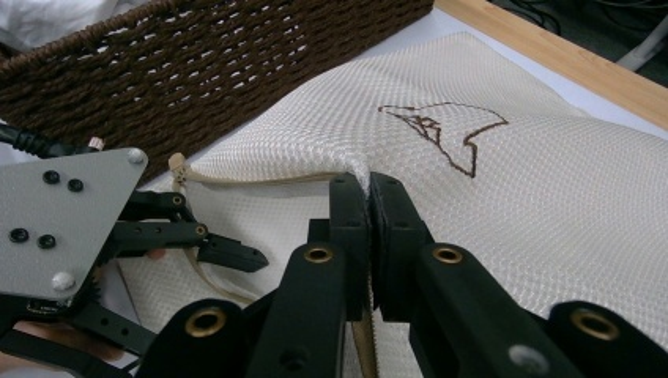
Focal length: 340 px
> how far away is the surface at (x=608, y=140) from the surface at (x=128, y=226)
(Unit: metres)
0.304 metres
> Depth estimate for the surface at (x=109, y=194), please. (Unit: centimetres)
13.9 centimetres
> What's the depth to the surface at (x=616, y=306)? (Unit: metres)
0.182 metres
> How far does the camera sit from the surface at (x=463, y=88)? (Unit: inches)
10.9 inches
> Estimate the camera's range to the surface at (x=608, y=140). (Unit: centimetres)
23.3 centimetres
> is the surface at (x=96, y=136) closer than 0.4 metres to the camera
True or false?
true
